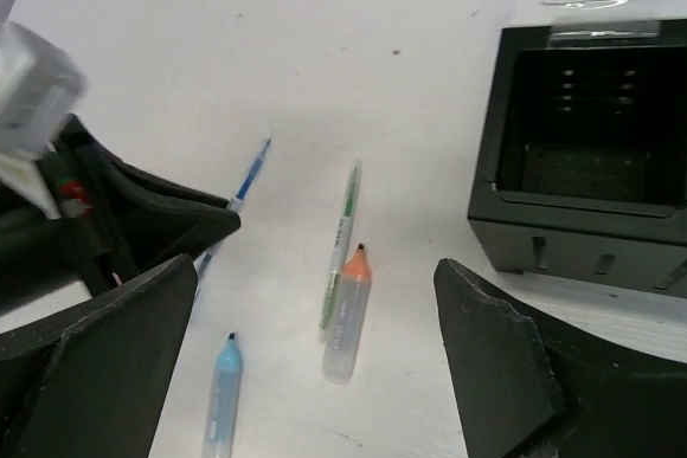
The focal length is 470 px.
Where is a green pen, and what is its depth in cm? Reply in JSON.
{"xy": [353, 184], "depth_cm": 39.9}
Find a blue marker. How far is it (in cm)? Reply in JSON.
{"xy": [228, 373], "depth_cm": 38.6}
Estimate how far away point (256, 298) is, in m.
0.407
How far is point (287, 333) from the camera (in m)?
0.386
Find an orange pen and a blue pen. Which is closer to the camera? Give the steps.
Orange pen: at (342, 337), depth ≈ 35.4 cm
Blue pen: at (248, 179), depth ≈ 45.1 cm
Depths: 35.4 < 45.1
Closer to the camera: orange pen
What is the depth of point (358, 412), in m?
0.344
